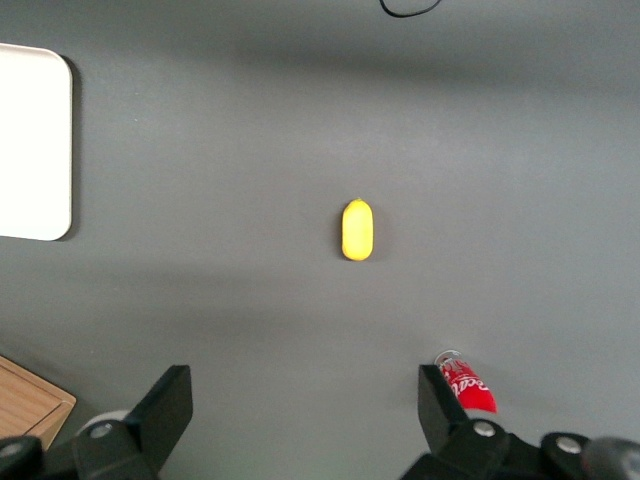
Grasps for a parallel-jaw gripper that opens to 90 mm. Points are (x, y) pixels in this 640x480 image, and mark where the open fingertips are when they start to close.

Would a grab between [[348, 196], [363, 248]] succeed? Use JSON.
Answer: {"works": false, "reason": "finger_hits_object"}

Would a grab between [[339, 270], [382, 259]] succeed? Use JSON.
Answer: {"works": false, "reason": "slips"}

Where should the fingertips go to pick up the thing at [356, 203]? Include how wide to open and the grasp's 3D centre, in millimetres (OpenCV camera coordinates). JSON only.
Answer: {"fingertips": [[334, 229], [376, 228]], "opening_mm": 61, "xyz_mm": [45, -17, 558]}

